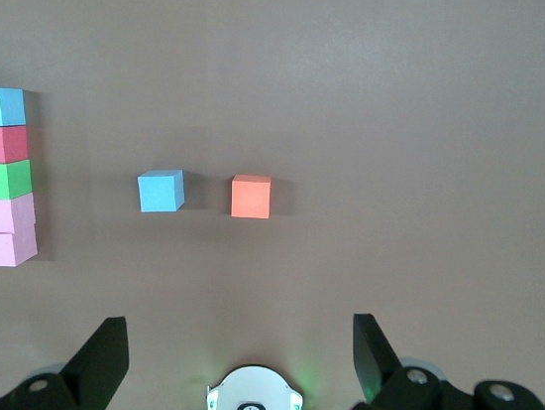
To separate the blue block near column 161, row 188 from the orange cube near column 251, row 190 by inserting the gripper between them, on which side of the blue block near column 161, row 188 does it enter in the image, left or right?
right
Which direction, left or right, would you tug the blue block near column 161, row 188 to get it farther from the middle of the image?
left
